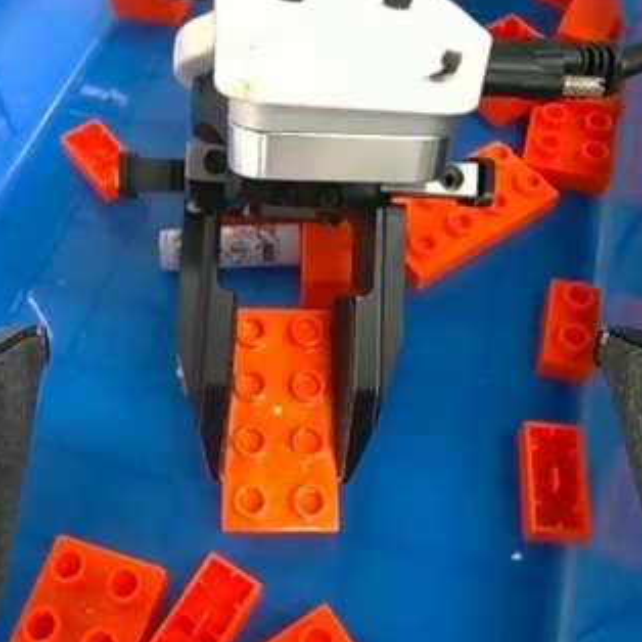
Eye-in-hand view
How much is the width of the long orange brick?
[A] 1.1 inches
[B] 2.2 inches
A
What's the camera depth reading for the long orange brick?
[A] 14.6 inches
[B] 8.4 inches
B
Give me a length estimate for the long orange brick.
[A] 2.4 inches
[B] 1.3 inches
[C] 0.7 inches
A
